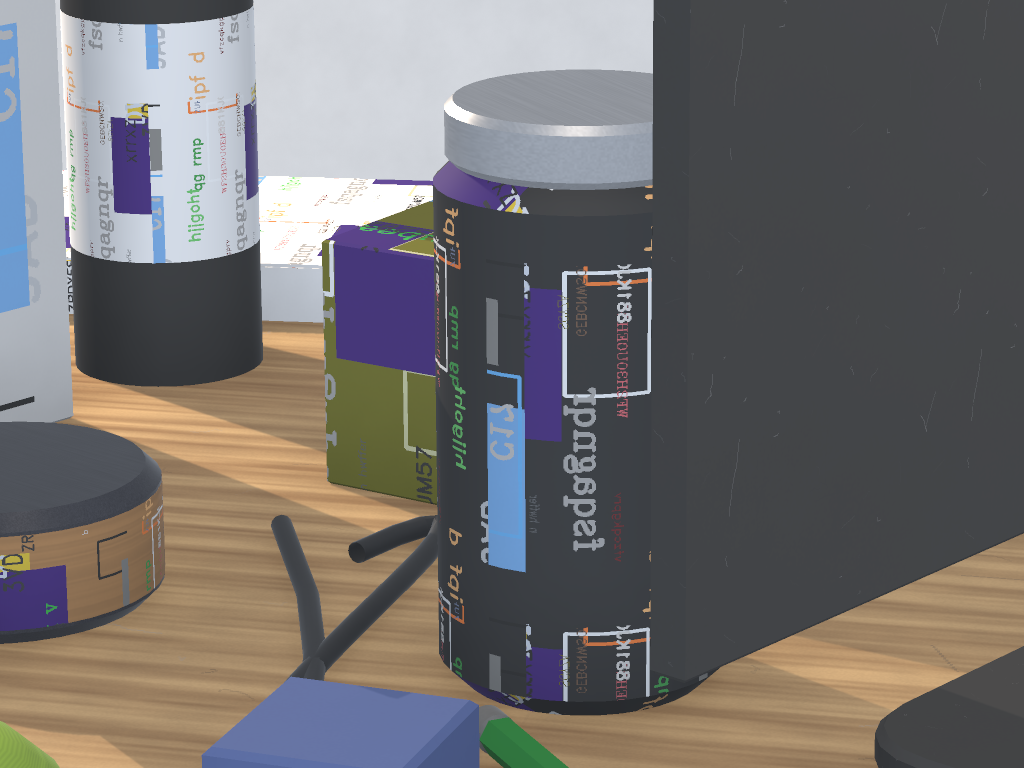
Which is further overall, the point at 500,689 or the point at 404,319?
the point at 404,319

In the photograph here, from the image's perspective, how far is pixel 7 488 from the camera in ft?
3.040

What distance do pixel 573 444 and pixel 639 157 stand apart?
6.9 centimetres

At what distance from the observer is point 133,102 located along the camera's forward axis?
1.105 m

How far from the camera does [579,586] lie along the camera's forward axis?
853 mm

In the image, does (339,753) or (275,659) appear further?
(275,659)

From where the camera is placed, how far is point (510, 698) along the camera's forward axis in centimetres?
86.9

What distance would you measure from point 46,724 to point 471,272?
150mm

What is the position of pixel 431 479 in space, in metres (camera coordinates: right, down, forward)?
(-0.023, 0.027, 1.018)

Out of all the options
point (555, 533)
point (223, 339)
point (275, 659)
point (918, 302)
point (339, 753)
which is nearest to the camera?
point (918, 302)

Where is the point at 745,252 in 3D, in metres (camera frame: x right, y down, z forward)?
(0.040, -0.023, 0.624)

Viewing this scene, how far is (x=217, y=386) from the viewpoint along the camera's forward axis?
1.131 metres

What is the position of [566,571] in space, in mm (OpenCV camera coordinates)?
(13, 44, 853)

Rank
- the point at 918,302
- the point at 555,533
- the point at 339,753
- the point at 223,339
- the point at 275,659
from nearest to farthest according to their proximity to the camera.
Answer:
the point at 918,302 < the point at 339,753 < the point at 555,533 < the point at 275,659 < the point at 223,339

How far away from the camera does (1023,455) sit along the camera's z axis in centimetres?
70.4

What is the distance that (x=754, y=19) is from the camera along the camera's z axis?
0.614 meters

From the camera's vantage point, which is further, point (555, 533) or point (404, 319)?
point (404, 319)

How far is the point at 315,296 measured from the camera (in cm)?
119.8

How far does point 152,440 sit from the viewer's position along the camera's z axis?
1.079 metres

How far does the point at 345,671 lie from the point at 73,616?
7.4cm

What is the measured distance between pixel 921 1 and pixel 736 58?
53 millimetres

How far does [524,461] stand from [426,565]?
0.122 meters

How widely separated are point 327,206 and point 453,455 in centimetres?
41.9
